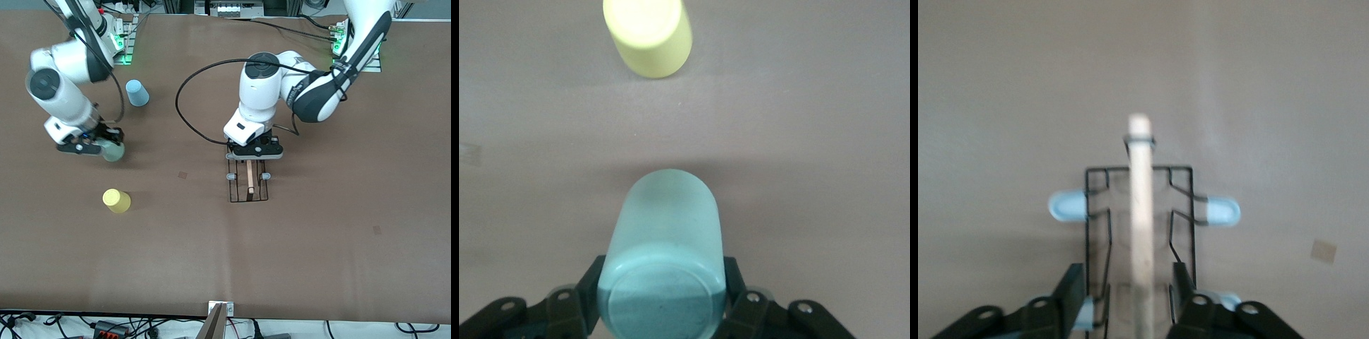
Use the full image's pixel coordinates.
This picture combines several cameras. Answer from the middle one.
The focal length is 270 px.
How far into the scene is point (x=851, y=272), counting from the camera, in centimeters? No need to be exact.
Maybe 32 centimeters.
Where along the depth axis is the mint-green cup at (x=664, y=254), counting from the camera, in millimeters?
The mint-green cup at (x=664, y=254) sits about 108 millimeters away.
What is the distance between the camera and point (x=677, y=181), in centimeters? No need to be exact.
Around 17 centimeters.
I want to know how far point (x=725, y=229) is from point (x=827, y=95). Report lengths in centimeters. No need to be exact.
Around 18 centimeters.
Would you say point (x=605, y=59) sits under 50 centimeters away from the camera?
Yes.
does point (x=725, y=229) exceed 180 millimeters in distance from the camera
Yes.
